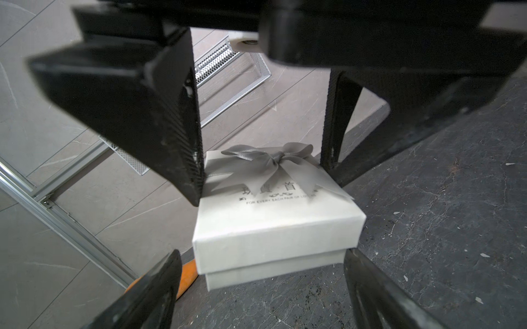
Along the camera's viewing axis, the white box @ (274, 227) is 7.7 cm out.
To fit around the white box @ (274, 227), the fingers should spread 7.2 cm.
